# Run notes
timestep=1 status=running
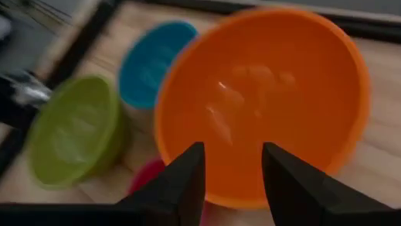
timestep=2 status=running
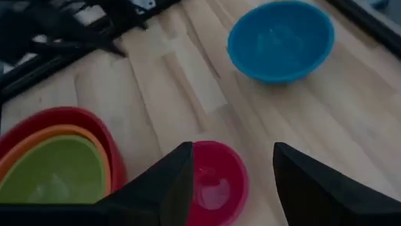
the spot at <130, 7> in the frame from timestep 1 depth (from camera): 0.61 m.
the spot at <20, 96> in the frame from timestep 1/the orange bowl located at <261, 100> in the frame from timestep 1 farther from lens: The spot at <20, 96> in the frame from timestep 1.
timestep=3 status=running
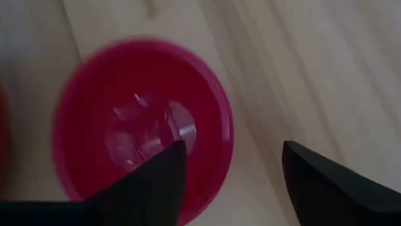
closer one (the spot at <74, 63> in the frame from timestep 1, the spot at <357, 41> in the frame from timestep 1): The spot at <357, 41> in the frame from timestep 1.
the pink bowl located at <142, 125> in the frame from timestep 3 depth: 0.19 m.
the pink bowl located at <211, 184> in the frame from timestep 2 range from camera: 0.36 m.
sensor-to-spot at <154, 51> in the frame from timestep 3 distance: 0.15 m.
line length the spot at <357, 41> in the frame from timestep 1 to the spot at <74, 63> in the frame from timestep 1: 0.59 m.
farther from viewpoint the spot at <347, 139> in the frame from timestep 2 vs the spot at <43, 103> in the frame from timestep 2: The spot at <43, 103> in the frame from timestep 2.
